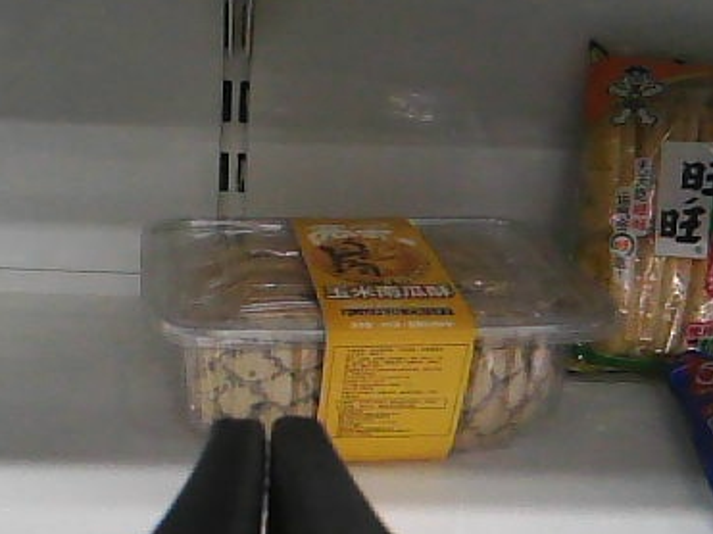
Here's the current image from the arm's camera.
What width must the gripper clear to close on the yellow label?
A: 72 mm
B: 215 mm
C: 124 mm
A
